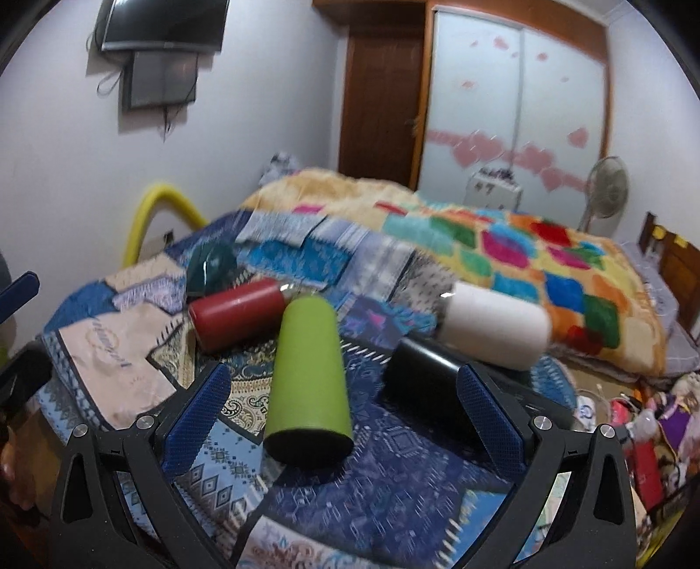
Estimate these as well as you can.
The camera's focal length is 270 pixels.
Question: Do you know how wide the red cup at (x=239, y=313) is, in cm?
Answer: 6 cm

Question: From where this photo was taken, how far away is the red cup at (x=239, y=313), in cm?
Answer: 27 cm

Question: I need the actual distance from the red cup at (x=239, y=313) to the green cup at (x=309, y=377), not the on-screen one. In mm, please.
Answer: 125 mm

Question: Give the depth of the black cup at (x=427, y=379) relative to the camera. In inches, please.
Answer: 8 in

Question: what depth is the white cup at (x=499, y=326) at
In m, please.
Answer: 0.25 m

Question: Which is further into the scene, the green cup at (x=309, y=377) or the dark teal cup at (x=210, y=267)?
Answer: The dark teal cup

